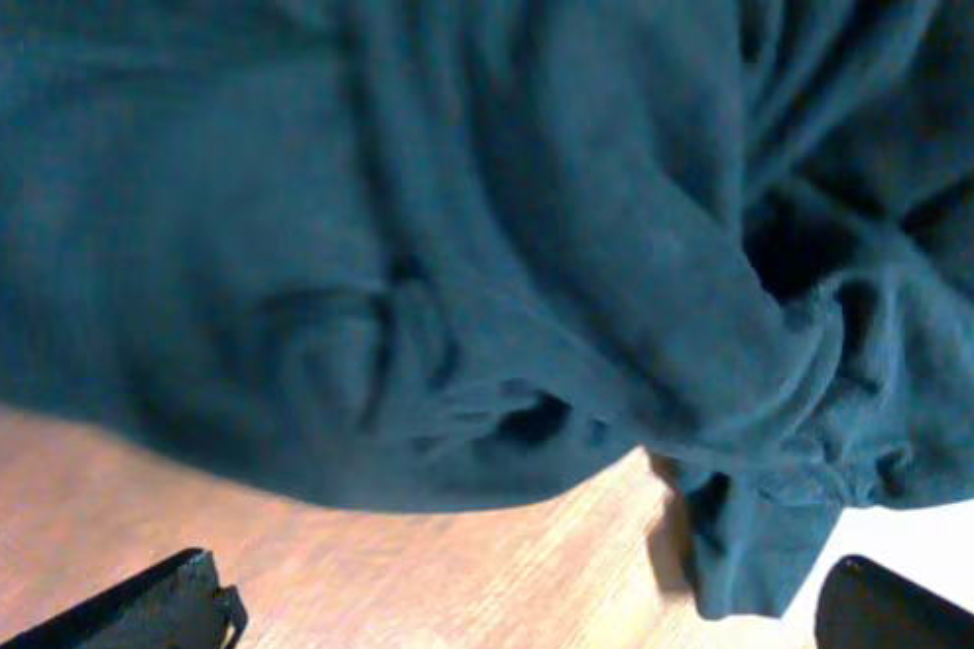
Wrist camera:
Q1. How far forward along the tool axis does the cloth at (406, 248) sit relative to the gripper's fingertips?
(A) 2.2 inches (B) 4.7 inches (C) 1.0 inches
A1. (B)

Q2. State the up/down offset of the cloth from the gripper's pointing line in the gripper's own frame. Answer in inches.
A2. Up: 0.7 inches.

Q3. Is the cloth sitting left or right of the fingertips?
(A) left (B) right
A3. (A)

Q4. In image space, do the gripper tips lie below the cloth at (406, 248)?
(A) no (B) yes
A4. (B)

